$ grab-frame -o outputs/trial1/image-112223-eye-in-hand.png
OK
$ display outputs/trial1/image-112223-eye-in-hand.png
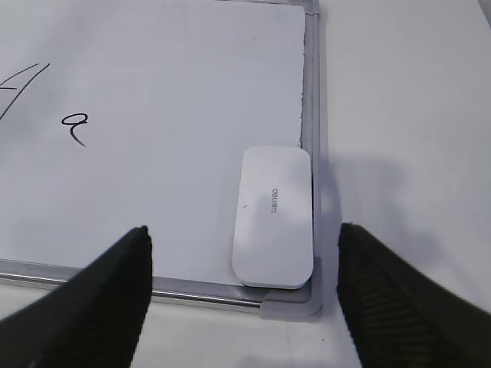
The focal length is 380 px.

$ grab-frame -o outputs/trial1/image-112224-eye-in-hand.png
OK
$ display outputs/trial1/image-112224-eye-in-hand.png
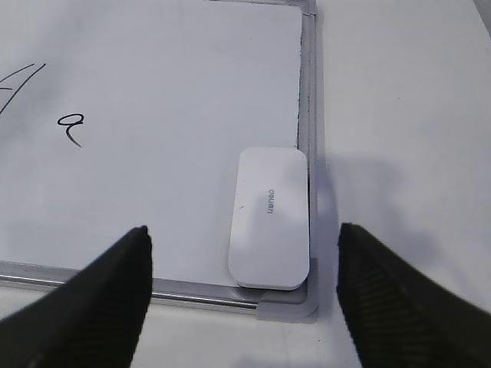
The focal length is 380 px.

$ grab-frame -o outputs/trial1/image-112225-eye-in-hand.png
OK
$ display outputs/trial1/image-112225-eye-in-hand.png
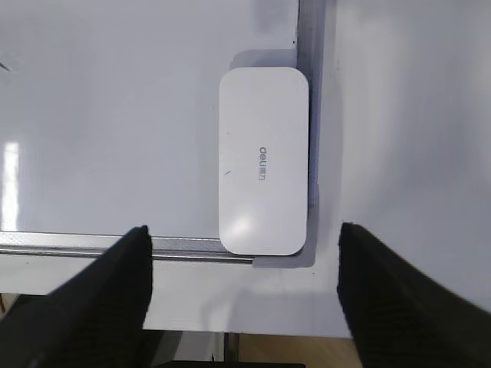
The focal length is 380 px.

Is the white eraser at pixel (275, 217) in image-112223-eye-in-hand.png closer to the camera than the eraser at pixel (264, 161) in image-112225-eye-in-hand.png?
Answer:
no
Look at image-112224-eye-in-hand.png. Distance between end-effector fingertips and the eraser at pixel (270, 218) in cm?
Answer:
18
